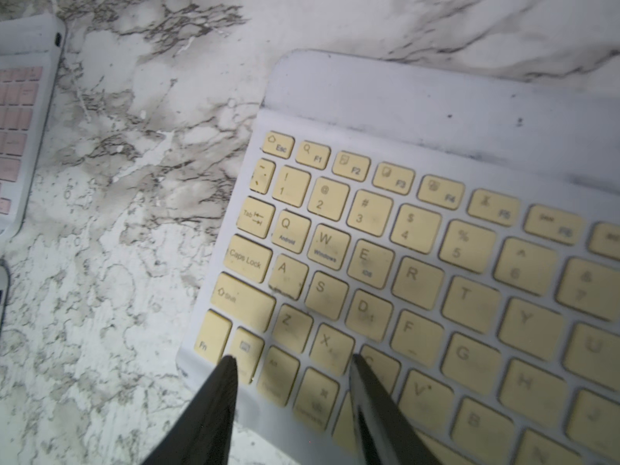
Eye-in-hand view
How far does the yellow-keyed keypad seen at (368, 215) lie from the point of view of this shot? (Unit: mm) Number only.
93
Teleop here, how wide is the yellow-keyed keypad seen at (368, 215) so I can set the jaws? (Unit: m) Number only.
0.013
